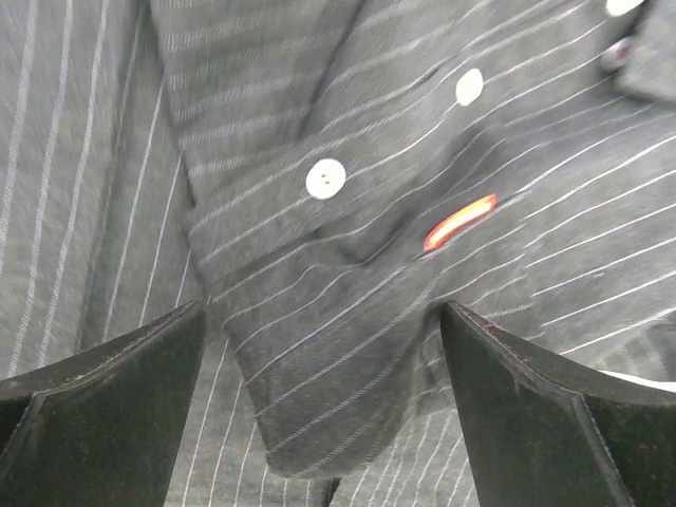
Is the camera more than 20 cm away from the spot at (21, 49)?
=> no
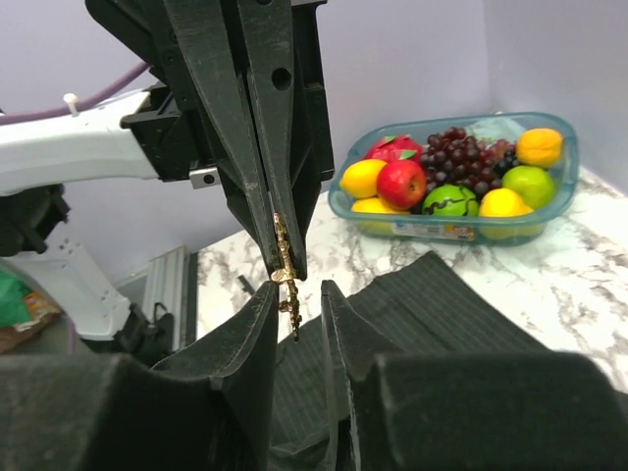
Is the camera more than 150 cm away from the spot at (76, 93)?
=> no
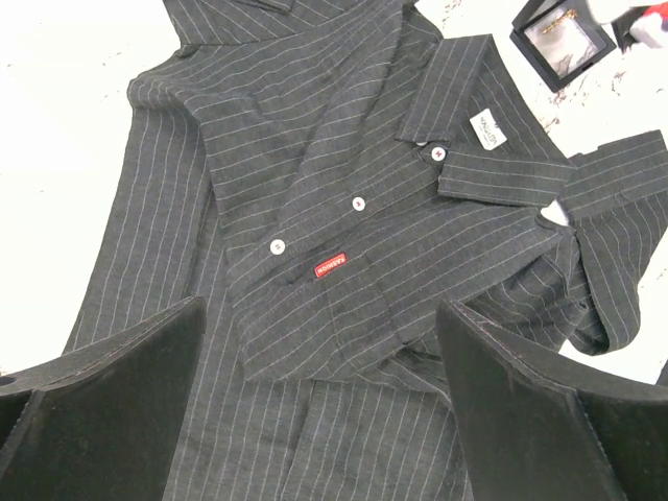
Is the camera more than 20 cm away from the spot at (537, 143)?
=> yes
